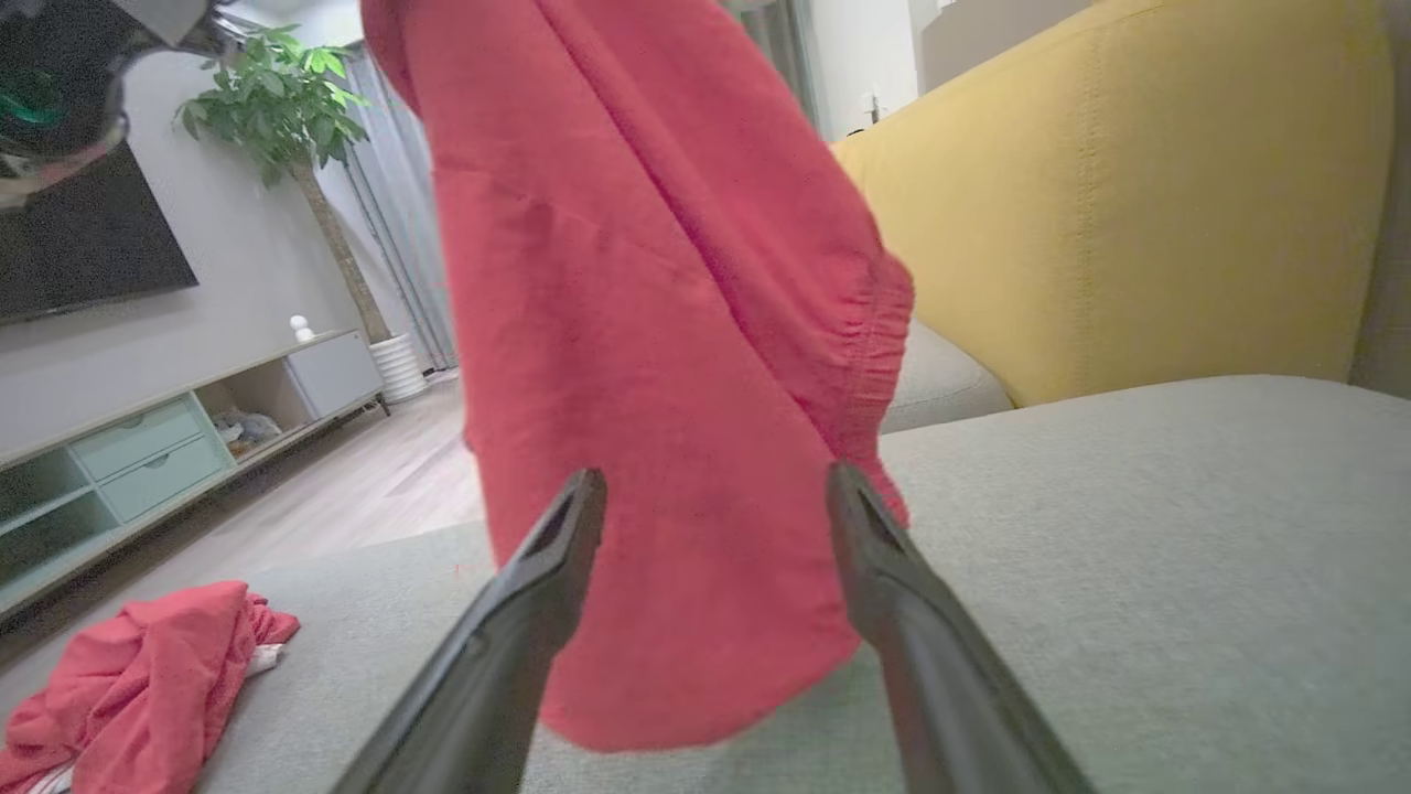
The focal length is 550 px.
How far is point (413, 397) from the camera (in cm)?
320.5
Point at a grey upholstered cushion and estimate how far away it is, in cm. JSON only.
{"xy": [948, 387], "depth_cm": 62.6}
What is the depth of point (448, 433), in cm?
227.5
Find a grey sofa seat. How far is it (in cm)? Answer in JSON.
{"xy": [1163, 525], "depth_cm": 27.3}
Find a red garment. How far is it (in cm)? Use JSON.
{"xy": [684, 288], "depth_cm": 16.2}
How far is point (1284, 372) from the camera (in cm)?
51.0
